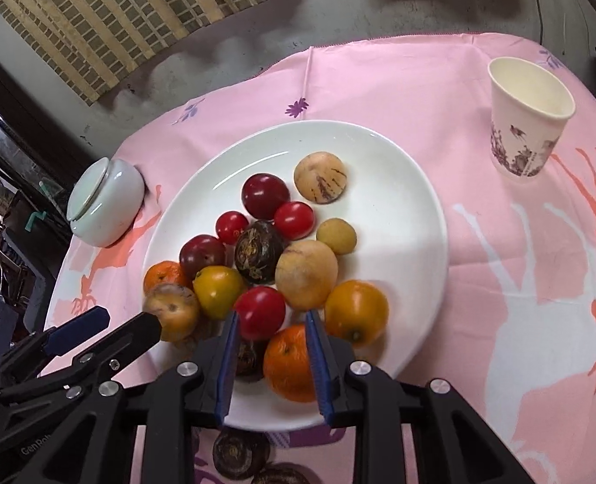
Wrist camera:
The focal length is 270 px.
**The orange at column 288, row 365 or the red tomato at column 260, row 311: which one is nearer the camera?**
The orange.

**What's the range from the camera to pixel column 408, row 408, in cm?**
About 6.3 cm.

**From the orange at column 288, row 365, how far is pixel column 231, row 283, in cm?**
About 7.3 cm.

